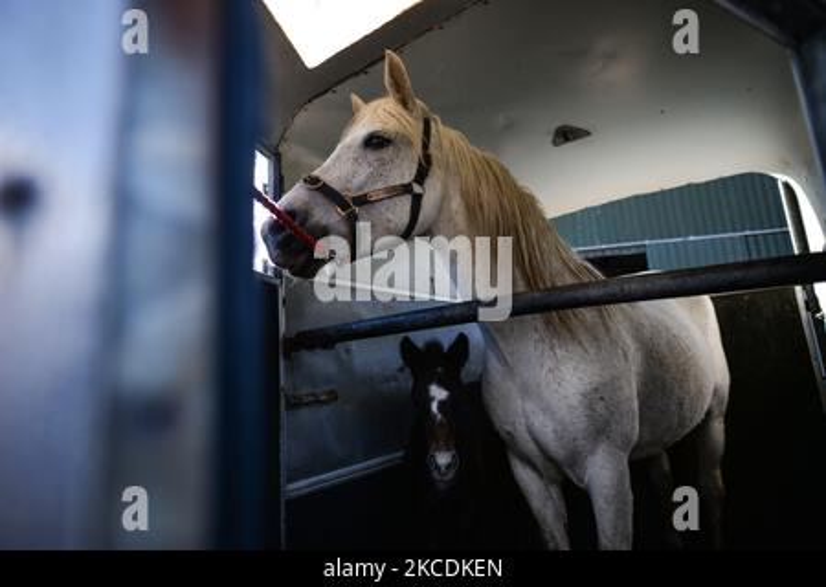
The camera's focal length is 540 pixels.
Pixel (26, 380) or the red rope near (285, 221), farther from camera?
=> red rope near (285, 221)
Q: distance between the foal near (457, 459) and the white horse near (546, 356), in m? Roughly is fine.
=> 0.73
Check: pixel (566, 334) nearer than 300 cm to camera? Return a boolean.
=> True
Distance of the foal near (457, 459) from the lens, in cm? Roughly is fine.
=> 217
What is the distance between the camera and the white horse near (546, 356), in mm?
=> 1668
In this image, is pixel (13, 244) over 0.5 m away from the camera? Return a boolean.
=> True
